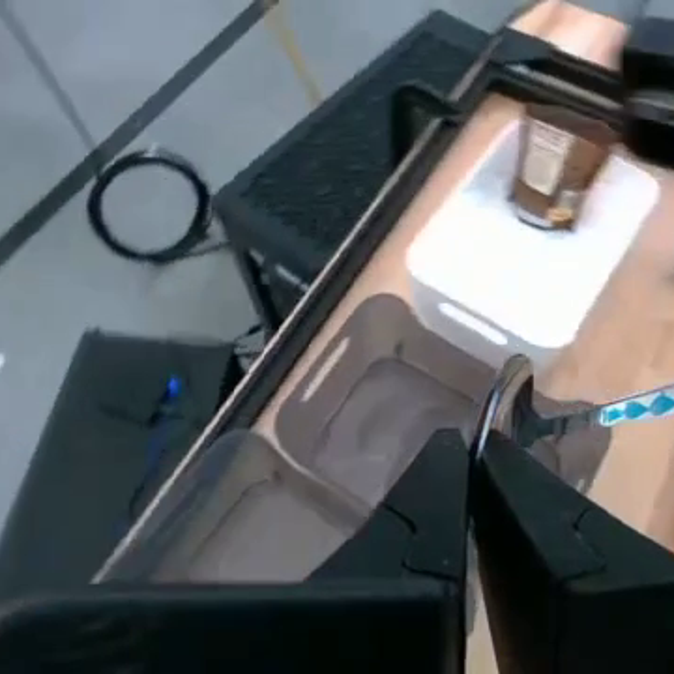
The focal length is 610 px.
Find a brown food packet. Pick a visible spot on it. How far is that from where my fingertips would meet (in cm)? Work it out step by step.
Where the fingertips would meet: pixel (459, 449), depth ≈ 11.0 cm
Brown food packet: pixel (568, 141), depth ≈ 48.1 cm
Ahead = object depth - fingertip depth = 48.1 - 11.0 = 37.1 cm
Right of the fingertips ≈ 12.1 cm
Down from the fingertips ≈ -18.0 cm
Distance = √(ahead² + right² + down²) = √(37.1² + 12.1² + (-18.0)²) = 43.0 cm
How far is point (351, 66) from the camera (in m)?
1.915
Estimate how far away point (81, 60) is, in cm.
191.9
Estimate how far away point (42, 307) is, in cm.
149.6
